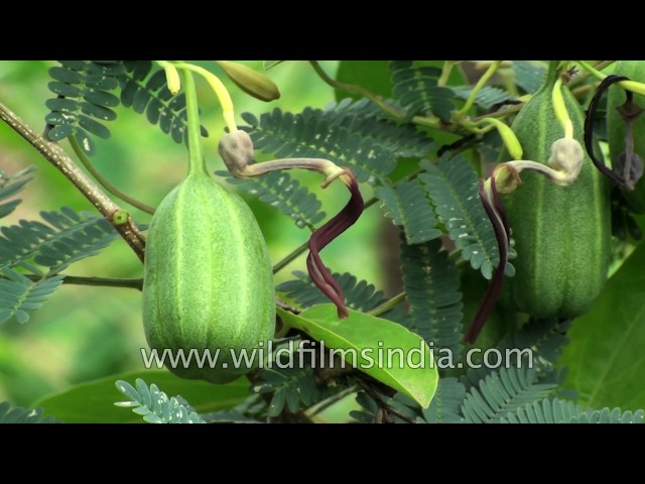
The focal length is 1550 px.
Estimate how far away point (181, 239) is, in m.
0.27
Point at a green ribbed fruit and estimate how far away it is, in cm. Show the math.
Position in the image: (557, 220)
Opposite edges: (551, 67), (561, 317)
Size in the image = sqrt((561 - 551)^2 + (317 - 67)^2) = 250 px
Actual size: about 5.0 cm
Depth = focal length * actual size / size in the image = 1550 * 5.0 / 250 = 31.0 cm
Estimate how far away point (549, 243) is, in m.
0.31
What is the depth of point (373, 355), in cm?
28.9
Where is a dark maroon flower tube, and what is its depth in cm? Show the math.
Position in the image: (329, 237)
Opposite edges: (323, 291), (350, 170)
Size in the image = sqrt((350 - 323)^2 + (291 - 170)^2) = 124 px
Actual size: about 2.2 cm
Depth = focal length * actual size / size in the image = 1550 * 2.2 / 124 = 27.5 cm
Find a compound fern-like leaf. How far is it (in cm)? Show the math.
Position in the image: (463, 212)
Opposite edges: (438, 162), (492, 274)
Size in the image = sqrt((492 - 438)^2 + (274 - 162)^2) = 124 px
Actual size: about 2.5 cm
Depth = focal length * actual size / size in the image = 1550 * 2.5 / 124 = 31.2 cm
